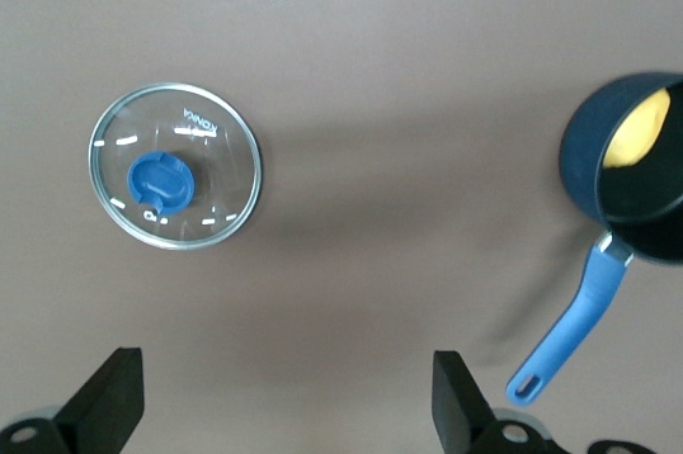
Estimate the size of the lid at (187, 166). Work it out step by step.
Actual size ≈ 17.3 cm
Endpoints: (89, 166), (260, 166)
Size in pixels = 260 - 89 = 171 px
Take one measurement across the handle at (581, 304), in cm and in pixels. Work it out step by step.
Actual size ≈ 17.6 cm
Endpoints: (521, 405), (620, 242)
Size in pixels = √((620 - 521)² + (405 - 242)²) = 191 px
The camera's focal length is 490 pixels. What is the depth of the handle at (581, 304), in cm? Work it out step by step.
Depth = focal length · actual size / size in pixels = 490 · 17.6 / 191 = 45.2 cm
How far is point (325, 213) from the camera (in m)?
0.509
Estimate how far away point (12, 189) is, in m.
0.503
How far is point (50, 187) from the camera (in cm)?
50.2
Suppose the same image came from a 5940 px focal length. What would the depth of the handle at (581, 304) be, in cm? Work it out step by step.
Depth = focal length · actual size / size in pixels = 5940 · 17.6 / 191 = 547.4 cm
